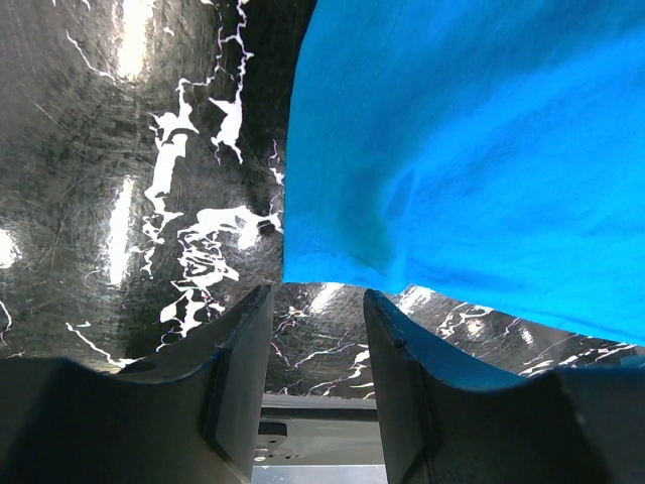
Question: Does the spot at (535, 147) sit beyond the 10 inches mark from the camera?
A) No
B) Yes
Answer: A) No

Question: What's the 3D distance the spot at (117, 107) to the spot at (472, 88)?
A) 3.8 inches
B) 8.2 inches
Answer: A) 3.8 inches

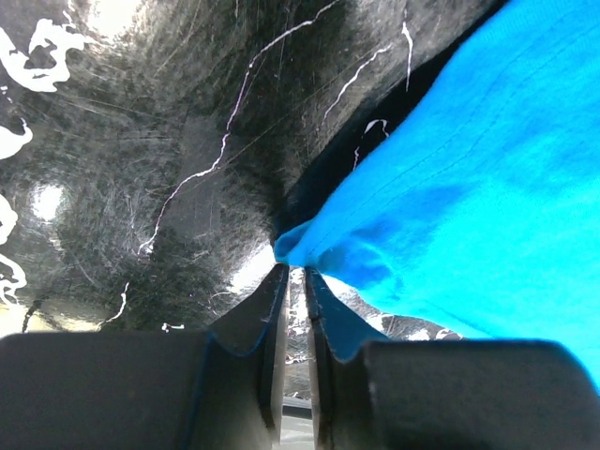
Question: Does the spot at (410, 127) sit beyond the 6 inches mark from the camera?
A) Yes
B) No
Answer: B) No

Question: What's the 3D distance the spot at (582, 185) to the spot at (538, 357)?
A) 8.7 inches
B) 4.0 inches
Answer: B) 4.0 inches

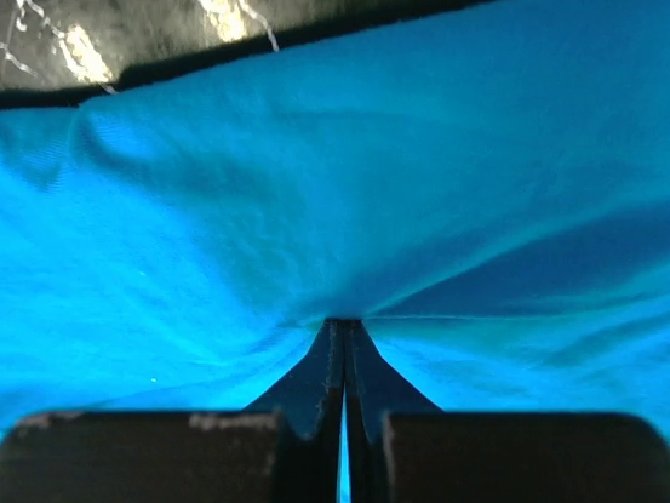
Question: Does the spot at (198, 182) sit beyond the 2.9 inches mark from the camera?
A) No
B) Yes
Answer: B) Yes

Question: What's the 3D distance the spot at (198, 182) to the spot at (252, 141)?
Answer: 0.8 inches.

